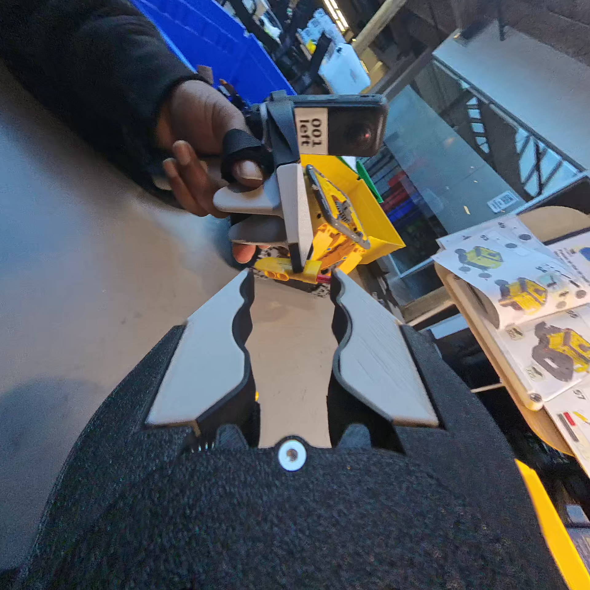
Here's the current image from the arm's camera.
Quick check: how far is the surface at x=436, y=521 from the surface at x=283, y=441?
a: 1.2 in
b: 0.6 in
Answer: a
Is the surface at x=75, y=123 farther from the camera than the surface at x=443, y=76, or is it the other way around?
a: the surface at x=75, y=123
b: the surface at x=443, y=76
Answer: b
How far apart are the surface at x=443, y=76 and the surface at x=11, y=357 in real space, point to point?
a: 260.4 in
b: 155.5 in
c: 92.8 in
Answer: a
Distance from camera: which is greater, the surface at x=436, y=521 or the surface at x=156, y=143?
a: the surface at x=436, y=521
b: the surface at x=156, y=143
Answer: b
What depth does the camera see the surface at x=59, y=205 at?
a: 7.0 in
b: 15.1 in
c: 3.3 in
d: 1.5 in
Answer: a
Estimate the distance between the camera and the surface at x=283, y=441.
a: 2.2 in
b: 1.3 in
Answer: a
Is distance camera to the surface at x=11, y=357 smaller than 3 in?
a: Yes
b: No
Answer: b
